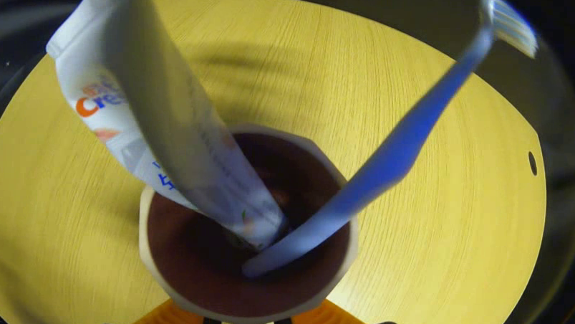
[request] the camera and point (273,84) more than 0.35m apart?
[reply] nope
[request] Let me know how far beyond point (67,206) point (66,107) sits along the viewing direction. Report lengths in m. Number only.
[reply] 0.033
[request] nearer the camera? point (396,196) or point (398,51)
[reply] point (396,196)
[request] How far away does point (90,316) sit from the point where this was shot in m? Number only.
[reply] 0.117
